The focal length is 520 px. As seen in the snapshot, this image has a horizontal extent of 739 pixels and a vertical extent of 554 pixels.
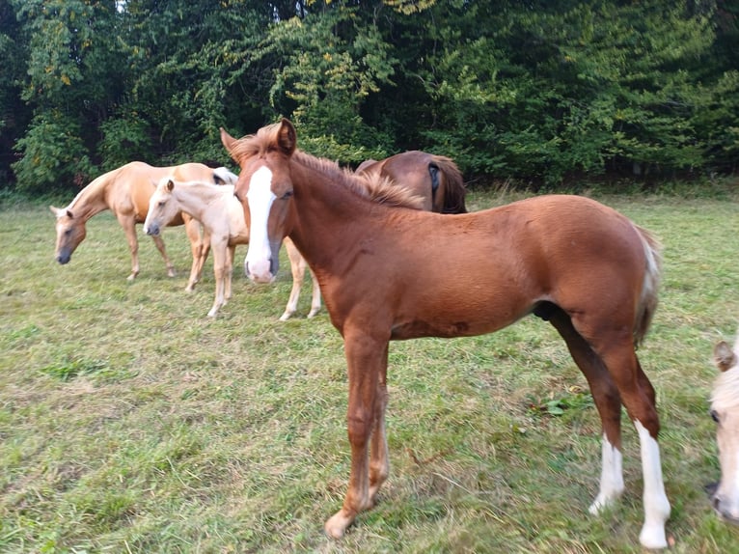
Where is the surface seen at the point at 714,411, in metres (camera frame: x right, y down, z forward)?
(1.37, 0.53, 2.07)

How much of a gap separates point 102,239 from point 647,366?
9.75m

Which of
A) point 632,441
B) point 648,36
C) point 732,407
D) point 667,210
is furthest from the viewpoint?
point 648,36

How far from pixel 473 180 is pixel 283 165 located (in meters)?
14.5

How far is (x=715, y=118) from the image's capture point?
15367mm

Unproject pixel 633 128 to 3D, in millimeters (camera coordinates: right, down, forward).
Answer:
(8119, -4557, 16016)

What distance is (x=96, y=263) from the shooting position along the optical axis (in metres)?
8.12

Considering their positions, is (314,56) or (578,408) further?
(314,56)

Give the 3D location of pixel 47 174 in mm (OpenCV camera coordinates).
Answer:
(-9708, -3100, 15703)

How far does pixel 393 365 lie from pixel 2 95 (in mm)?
18149

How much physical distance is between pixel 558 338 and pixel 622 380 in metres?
2.50

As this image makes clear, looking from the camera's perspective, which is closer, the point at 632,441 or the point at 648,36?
the point at 632,441

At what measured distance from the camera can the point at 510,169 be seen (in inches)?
629

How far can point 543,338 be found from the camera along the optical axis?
15.1 ft

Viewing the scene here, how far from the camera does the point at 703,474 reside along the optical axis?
261 cm

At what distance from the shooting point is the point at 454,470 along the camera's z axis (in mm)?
2814

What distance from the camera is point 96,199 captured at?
7809 mm

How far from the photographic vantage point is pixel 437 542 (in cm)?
226

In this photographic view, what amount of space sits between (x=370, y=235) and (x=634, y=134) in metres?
16.4

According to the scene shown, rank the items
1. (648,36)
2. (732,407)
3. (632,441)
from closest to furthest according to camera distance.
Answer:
(732,407), (632,441), (648,36)

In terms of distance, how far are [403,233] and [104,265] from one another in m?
6.95

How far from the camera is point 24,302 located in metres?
5.96

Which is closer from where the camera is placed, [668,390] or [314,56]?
[668,390]
